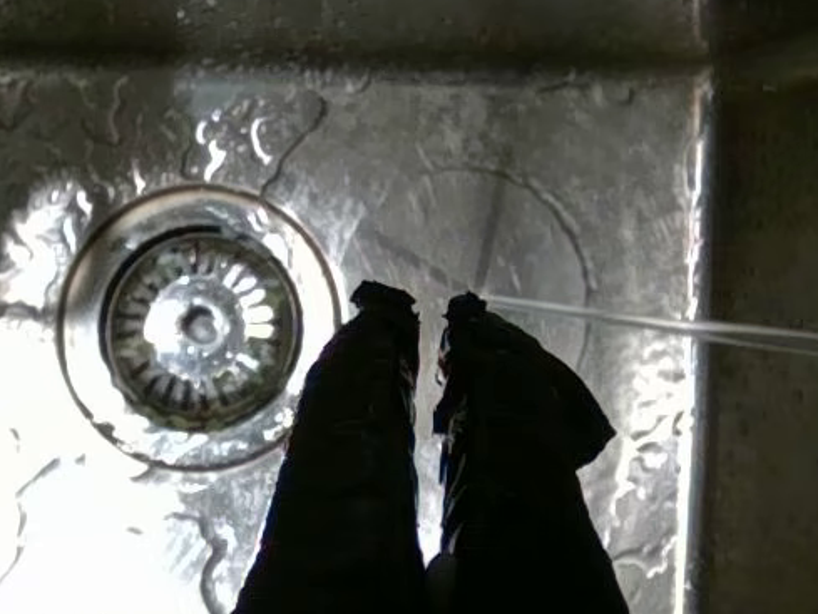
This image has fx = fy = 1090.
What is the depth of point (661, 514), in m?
0.50
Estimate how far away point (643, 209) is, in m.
0.48
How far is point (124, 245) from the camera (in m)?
0.43
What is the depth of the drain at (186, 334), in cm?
44.5
